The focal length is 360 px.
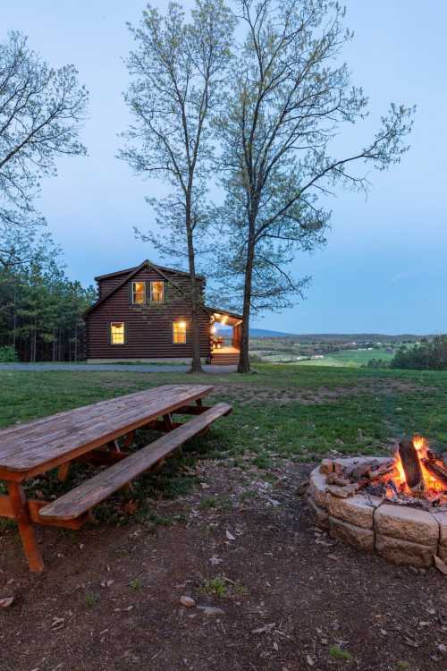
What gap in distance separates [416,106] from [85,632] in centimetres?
1737

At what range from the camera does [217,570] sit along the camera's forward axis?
103 inches

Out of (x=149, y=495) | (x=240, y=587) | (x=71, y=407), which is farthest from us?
(x=71, y=407)

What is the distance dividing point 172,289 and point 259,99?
361 inches

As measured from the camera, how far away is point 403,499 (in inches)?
115

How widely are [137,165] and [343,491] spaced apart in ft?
56.0

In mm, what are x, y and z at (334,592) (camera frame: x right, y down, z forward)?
(742, 1713, 2400)

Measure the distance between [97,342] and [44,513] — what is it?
74.5 feet

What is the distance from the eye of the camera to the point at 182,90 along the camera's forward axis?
16.5m

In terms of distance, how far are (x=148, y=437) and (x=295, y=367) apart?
54.4 ft

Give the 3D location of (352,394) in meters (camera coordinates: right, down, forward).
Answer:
(3.54, 1.61, 9.88)

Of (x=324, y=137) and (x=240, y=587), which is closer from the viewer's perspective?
(x=240, y=587)

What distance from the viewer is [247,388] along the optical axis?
10859mm

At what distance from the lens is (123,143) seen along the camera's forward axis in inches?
640

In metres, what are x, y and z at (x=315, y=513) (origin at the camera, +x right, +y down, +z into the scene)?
(0.84, 1.64, 3.31)

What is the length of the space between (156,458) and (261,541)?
1168 mm

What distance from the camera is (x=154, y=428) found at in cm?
573

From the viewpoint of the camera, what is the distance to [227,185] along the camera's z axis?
664 inches

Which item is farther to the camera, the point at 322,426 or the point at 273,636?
the point at 322,426

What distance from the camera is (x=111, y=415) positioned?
3943 millimetres

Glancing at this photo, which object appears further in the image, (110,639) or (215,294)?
(215,294)

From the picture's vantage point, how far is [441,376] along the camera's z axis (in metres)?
14.1

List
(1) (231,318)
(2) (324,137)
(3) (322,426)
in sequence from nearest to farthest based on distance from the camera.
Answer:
1. (3) (322,426)
2. (2) (324,137)
3. (1) (231,318)
